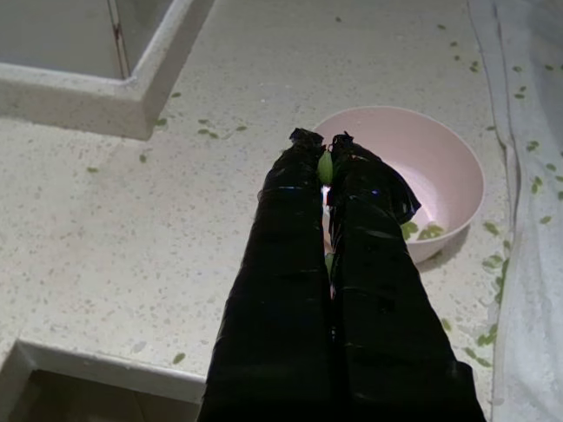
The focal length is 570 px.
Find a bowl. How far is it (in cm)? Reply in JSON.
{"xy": [443, 161], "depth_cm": 39.6}
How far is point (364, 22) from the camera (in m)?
0.545
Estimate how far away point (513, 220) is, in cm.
39.3
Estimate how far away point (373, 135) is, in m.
0.403
